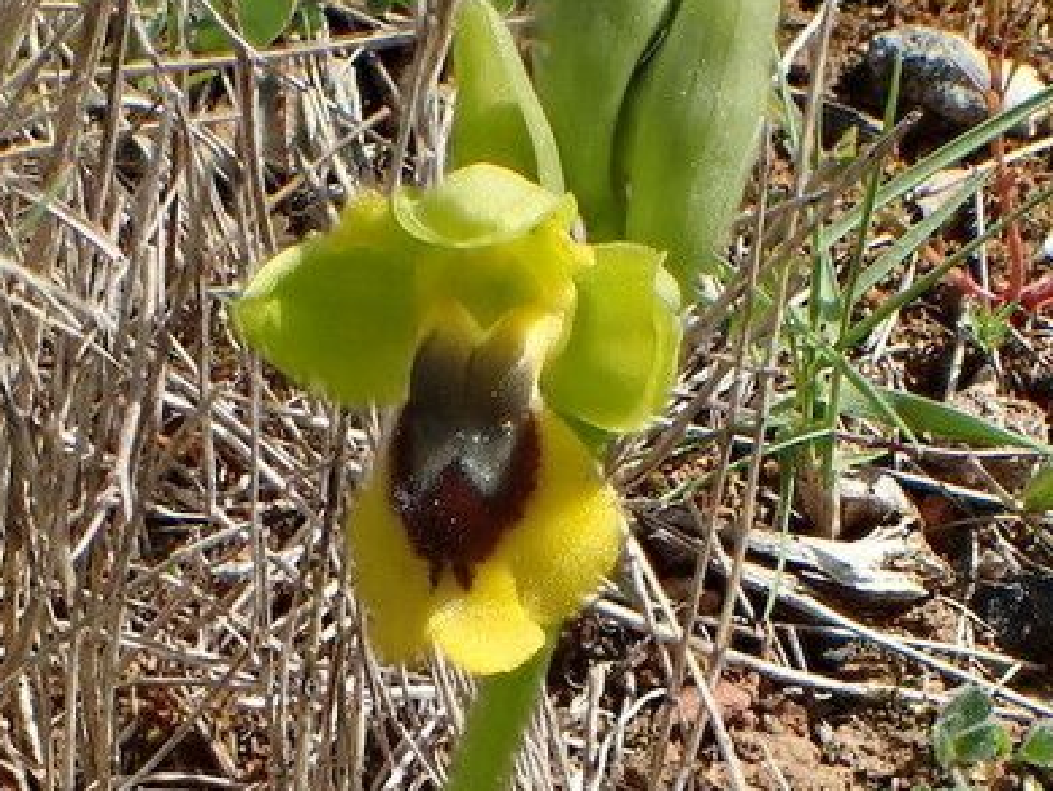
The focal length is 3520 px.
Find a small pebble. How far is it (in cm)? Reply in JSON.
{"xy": [940, 76], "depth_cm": 29.3}
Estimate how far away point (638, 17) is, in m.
0.164
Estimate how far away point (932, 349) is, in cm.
28.1
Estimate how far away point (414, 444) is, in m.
0.169
